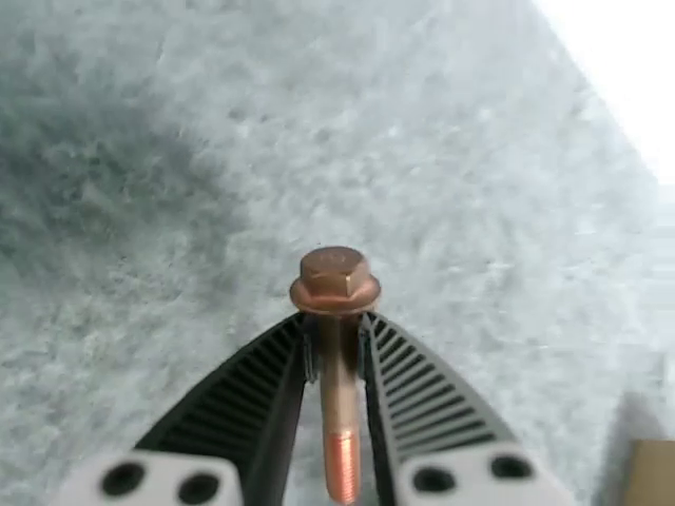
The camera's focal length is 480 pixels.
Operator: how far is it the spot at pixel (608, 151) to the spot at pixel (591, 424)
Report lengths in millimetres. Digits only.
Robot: 201
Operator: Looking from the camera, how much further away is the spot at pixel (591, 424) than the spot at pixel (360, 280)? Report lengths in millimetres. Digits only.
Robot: 171
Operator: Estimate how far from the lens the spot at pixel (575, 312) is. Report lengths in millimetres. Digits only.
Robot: 304
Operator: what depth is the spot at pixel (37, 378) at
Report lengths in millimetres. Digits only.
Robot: 141
